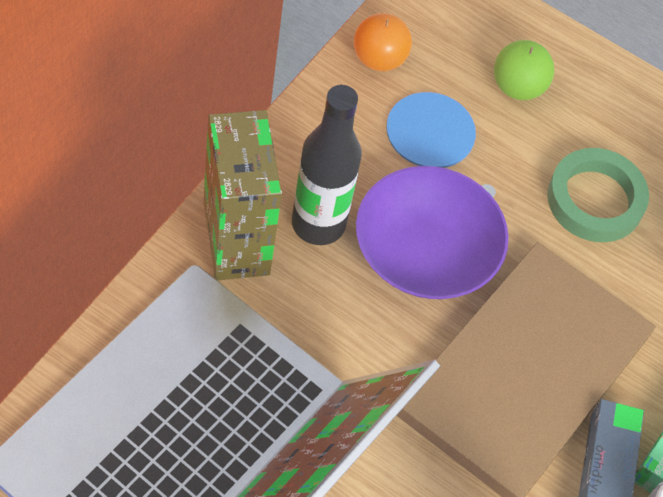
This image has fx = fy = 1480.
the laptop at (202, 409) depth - 1.47 m
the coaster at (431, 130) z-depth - 1.68 m
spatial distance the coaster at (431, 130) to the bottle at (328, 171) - 0.25 m
